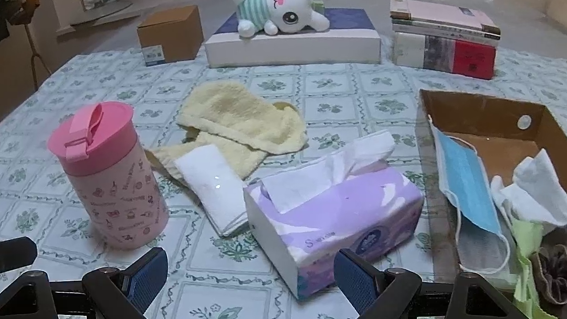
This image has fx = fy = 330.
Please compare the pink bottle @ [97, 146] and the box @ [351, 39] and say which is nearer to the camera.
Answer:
The pink bottle
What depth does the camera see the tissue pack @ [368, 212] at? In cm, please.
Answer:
About 24.7 centimeters
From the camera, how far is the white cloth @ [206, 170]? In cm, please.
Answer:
About 35.9 centimeters
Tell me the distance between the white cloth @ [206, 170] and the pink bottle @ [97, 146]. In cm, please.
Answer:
About 13.3 centimeters
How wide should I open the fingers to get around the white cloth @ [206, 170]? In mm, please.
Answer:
About 47 millimeters
